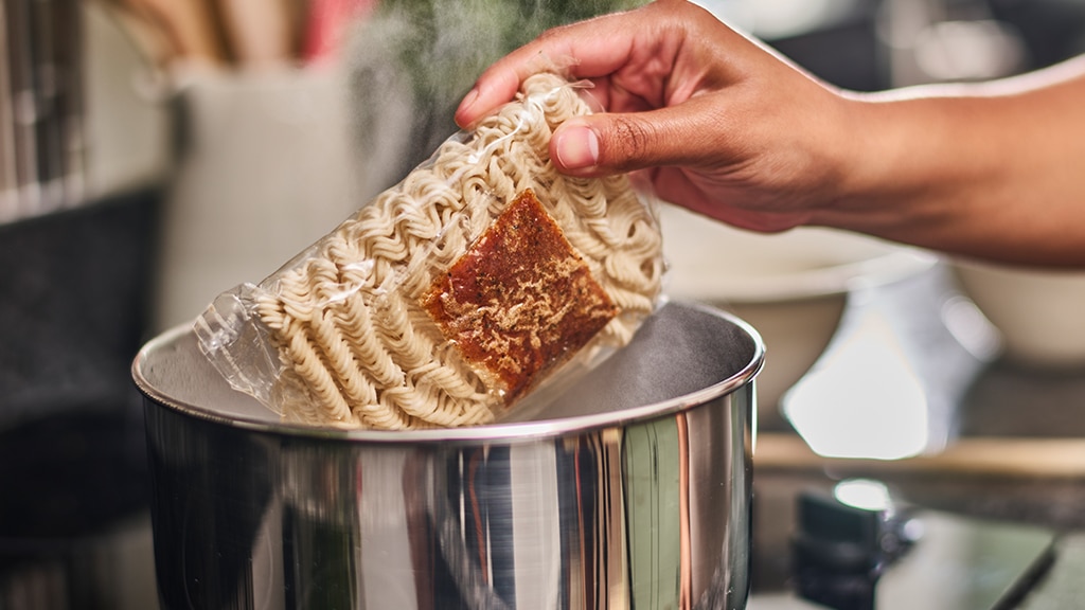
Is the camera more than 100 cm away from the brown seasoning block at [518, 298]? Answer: No.
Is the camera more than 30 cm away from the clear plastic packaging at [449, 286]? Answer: Yes.
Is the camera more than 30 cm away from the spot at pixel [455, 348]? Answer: Yes.
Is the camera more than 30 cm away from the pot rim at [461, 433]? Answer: Yes.
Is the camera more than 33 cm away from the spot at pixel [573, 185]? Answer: Yes.
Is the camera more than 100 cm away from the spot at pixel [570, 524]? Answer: No.
